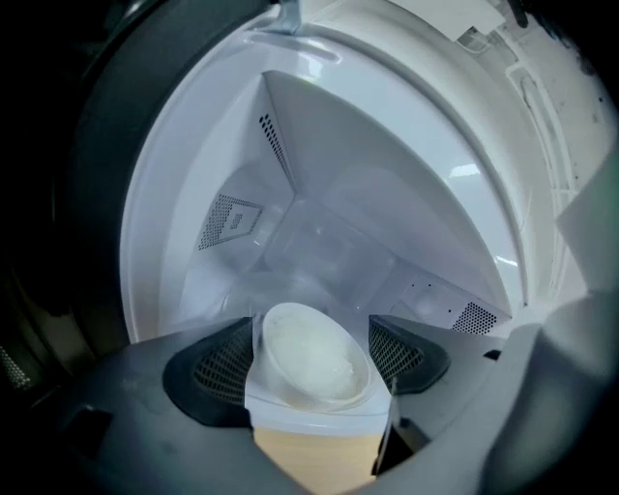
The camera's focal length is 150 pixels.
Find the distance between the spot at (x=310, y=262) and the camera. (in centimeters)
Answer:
30.3
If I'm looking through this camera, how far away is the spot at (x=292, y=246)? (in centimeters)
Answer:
29.4
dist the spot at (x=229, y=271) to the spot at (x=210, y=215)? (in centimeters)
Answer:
9.7
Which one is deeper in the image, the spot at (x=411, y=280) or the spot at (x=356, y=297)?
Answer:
spot at (x=356, y=297)
